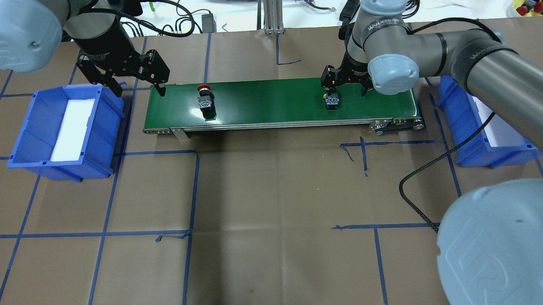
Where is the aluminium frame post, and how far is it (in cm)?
(273, 12), 98.7 cm
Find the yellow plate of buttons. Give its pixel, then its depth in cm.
(524, 8), 112.5 cm
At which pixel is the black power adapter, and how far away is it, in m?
(209, 25), 1.209 m
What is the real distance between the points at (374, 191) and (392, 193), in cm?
4.8
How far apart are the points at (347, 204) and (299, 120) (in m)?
0.269
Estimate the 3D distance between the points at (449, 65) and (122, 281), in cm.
86.6
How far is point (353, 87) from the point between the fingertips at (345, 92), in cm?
7.5
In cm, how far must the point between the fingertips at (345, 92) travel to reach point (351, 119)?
7.8
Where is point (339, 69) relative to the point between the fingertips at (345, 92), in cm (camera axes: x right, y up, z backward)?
-3.6, 4.0, 9.0
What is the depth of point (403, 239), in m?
0.758
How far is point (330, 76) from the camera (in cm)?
72.7
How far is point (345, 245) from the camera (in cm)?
76.2
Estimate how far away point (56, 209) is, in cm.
84.5
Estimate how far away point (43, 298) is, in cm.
74.6
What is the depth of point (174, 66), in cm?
103.9
